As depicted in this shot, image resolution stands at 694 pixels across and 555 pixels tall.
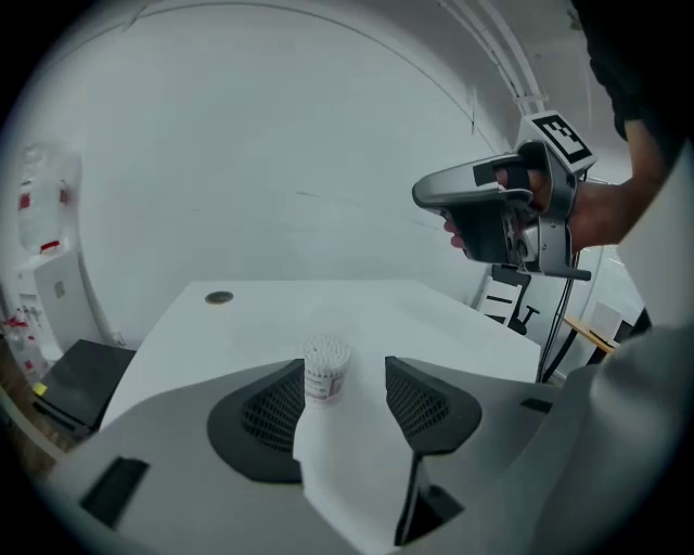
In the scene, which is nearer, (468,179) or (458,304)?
(468,179)

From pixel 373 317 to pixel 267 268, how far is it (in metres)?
0.500

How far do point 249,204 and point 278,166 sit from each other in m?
0.183

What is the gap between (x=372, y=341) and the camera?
302 mm

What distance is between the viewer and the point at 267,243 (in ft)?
2.030

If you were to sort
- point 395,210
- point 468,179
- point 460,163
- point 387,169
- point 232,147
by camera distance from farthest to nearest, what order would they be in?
point 460,163 → point 395,210 → point 387,169 → point 232,147 → point 468,179

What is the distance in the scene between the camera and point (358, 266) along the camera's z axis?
0.847 metres

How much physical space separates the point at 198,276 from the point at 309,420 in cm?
70.6

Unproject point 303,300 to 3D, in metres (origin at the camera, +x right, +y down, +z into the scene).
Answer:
(-0.114, 0.057, 0.406)

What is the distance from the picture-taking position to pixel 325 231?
70.9cm

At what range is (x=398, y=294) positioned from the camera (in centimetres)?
56.7

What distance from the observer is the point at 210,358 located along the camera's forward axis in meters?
0.182

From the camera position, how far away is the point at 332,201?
674 millimetres

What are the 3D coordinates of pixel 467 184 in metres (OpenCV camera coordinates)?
(0.099, -0.078, 0.107)

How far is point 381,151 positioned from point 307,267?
67.5cm

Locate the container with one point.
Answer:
(326, 372)

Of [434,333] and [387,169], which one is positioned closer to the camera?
[434,333]

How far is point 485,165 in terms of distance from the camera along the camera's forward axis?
0.094 meters
